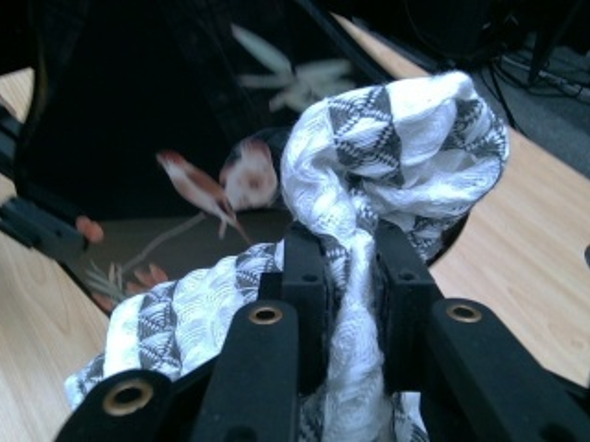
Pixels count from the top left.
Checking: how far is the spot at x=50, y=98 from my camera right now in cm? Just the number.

15.8

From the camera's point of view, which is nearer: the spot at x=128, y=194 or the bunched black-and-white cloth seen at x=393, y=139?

bunched black-and-white cloth seen at x=393, y=139

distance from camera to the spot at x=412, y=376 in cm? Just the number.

7.7

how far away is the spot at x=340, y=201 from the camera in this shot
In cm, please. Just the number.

8.8

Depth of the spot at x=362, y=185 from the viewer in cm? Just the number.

9.1

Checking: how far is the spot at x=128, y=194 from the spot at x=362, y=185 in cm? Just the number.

12.4

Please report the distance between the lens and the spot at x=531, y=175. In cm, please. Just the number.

41.0

